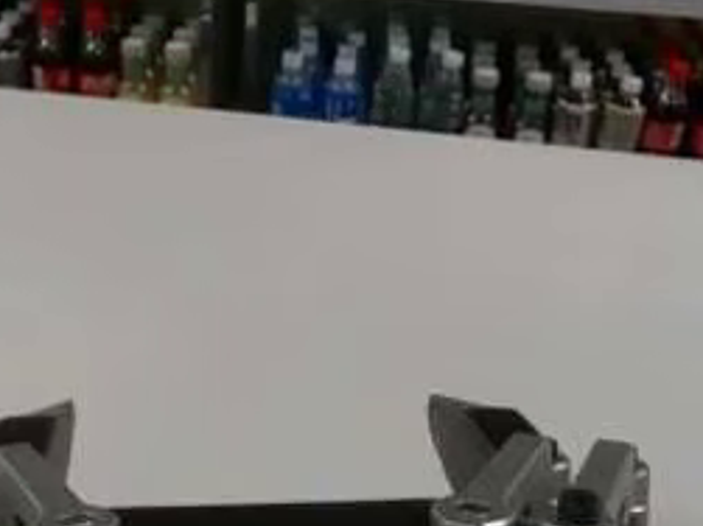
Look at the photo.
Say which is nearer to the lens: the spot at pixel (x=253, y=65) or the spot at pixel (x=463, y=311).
The spot at pixel (x=463, y=311).
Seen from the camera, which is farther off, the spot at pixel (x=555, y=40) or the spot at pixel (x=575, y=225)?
The spot at pixel (x=555, y=40).
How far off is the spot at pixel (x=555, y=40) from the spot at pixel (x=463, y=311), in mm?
1244 mm.
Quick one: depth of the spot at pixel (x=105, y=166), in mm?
554 mm.
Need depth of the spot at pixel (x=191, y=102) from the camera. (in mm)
1485 mm.
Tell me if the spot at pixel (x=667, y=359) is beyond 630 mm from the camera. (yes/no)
No.
